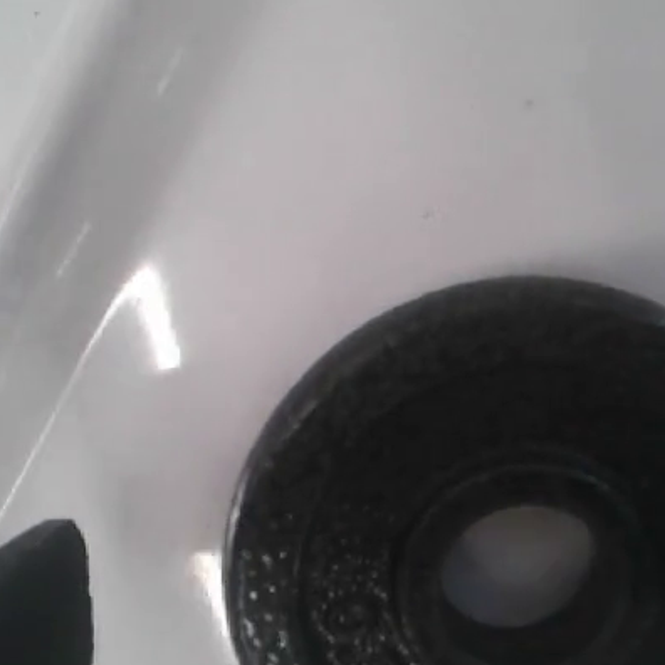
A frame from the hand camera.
distance left right from fingers to the black plate @ (368, 548), in cm? Positive means right.
=> -0.6
Is the pointing axis of your fingers within 4 cm of the white tray @ (368, 160)? Return a boolean.
=> False
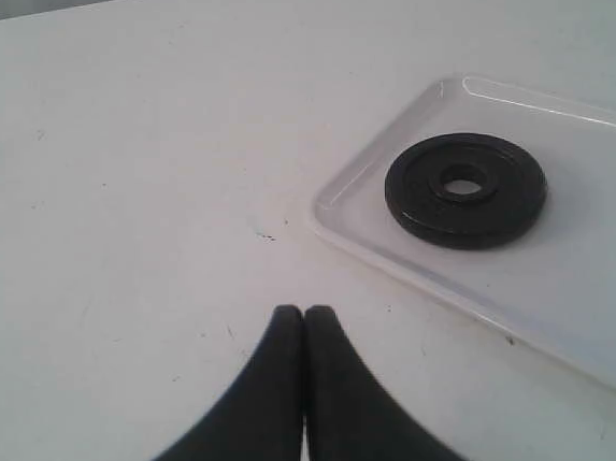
distance left right from fingers to the tray @ (561, 276), in cm? Use signs: + is right.
=> 13.4
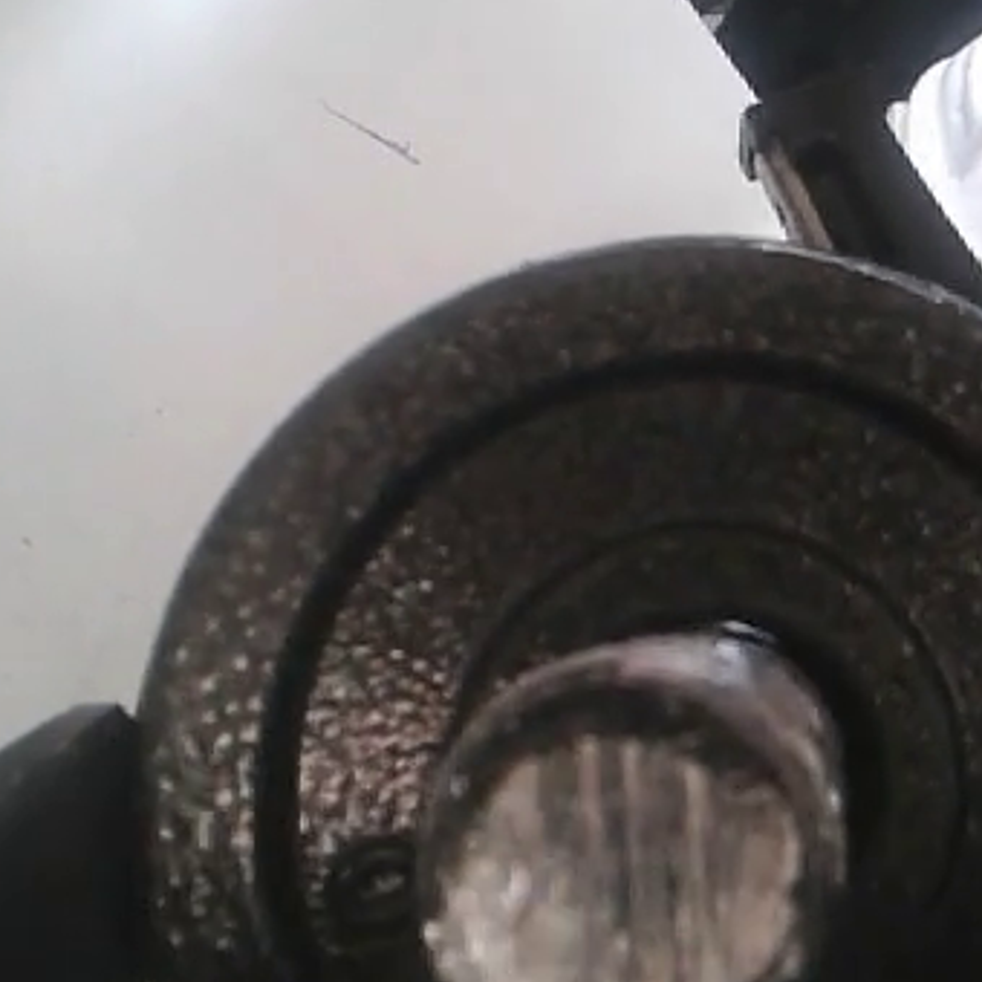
distance left right from fingers to the plate @ (723, 460), in cm? Positive means right.
=> 0.1
